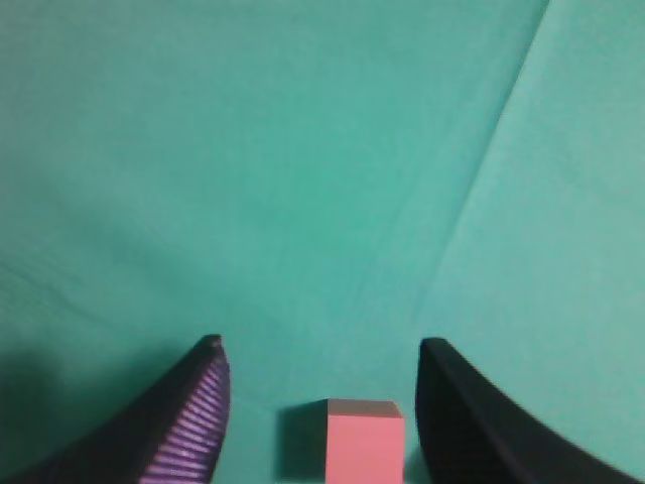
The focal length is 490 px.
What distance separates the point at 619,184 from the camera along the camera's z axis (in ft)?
0.82

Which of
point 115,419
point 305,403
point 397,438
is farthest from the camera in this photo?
point 305,403

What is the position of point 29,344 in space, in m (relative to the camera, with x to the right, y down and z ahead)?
(-0.144, 0.059, 0.244)

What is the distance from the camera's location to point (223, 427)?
0.369ft

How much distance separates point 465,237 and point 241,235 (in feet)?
0.36

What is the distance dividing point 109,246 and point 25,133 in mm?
74

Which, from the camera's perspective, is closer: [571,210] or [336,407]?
[336,407]

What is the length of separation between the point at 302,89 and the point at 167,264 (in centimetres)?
11.2

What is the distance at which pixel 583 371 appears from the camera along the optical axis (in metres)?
0.24

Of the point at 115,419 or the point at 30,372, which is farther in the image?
the point at 30,372

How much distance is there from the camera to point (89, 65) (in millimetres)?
259

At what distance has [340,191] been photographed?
9.81 inches

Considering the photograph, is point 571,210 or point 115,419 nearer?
point 115,419

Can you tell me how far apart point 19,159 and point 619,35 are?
0.31 metres

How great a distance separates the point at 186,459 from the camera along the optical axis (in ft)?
0.28

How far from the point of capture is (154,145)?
0.832 ft

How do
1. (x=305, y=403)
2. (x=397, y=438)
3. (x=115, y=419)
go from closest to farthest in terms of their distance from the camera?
(x=115, y=419), (x=397, y=438), (x=305, y=403)

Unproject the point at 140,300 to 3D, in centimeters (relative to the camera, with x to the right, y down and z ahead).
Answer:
(-9.1, 3.8, 24.5)

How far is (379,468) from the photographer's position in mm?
206

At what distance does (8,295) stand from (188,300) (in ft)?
0.29

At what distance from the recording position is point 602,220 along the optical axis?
0.812ft

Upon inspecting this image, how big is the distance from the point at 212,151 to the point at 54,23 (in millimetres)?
109

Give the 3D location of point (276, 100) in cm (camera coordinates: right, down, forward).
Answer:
(-2.5, -6.4, 25.5)
